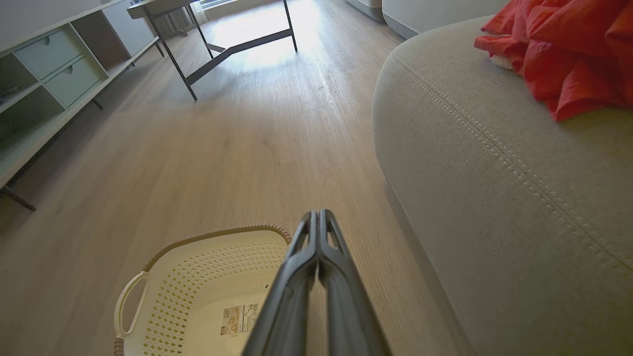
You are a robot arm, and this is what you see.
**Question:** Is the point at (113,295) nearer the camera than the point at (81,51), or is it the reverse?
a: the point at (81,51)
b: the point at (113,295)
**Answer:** b

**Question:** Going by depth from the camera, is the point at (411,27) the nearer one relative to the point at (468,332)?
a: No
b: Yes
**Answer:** a

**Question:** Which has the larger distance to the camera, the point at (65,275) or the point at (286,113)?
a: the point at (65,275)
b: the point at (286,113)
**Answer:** b

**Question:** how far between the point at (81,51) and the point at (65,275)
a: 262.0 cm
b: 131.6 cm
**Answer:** b

